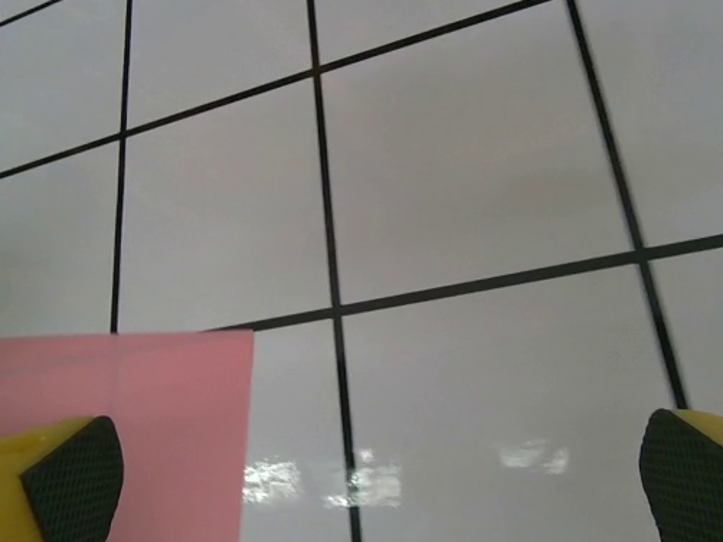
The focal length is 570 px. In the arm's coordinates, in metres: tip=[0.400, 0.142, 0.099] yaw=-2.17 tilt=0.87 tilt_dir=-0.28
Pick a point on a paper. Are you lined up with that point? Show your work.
Paper: at (126, 402)
Spot straight below the gripper: (485, 441)
Error right in the image: about -0.138 m
Error up in the image: about 0.016 m
Image right, in the arm's axes = (cos(yaw), sin(yaw)) = (cos(-2.17), sin(-2.17)) = (-0.564, -0.826)
Image up, in the arm's axes = (-sin(yaw), cos(yaw)) = (0.826, -0.564)
Move = error right * image right + error up * image up = -0.138 * (-0.564, -0.826) + 0.016 * (0.826, -0.564) = (0.091, 0.105) m
Goal = tip + move = (0.400, 0.142) + (0.091, 0.105) = (0.491, 0.247) m
Distance to move = sqrt(0.091^2 + 0.105^2) = 0.139 m
Lined up (within 0.02 m)? 0.139 >= 0.02, so no
